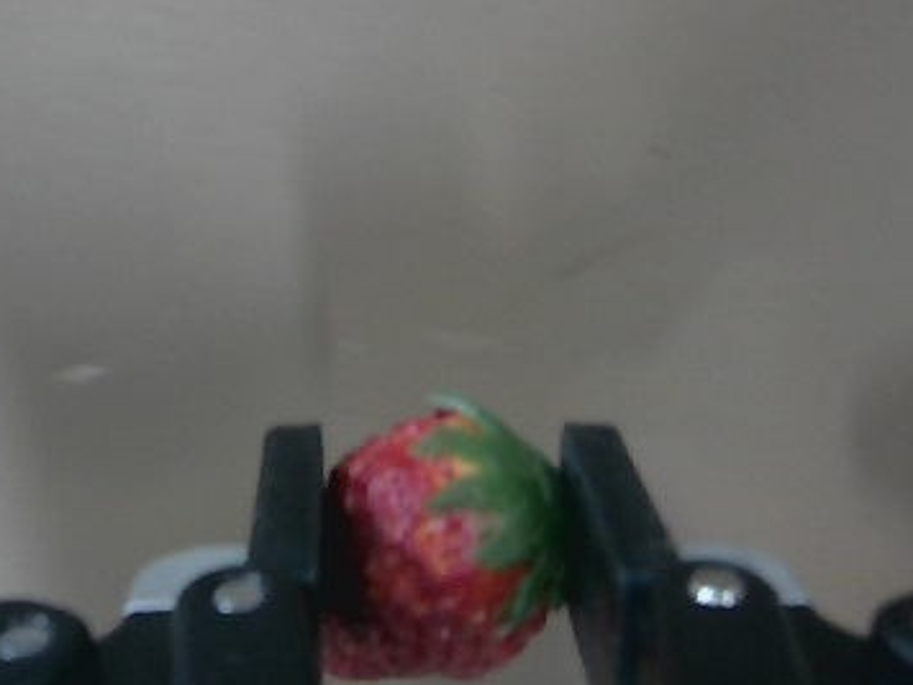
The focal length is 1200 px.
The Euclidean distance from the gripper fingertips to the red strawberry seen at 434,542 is 0.022 m.
